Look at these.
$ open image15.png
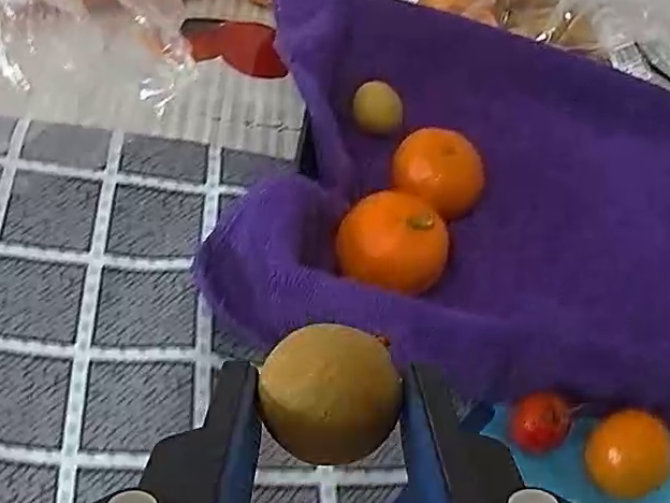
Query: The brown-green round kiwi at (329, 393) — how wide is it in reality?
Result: 1.0 inches
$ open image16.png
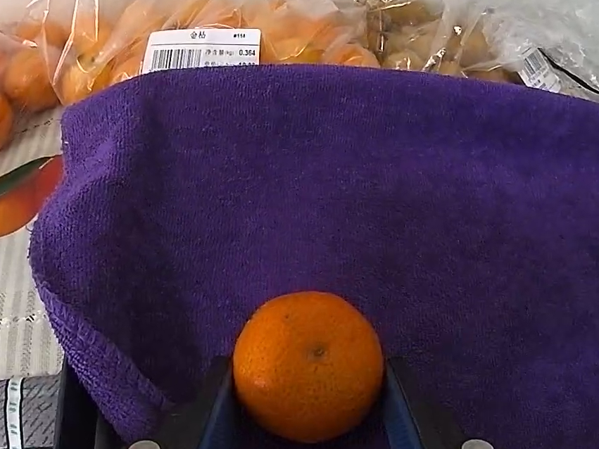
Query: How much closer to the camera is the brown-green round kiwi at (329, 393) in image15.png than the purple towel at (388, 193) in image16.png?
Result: 2.6 inches
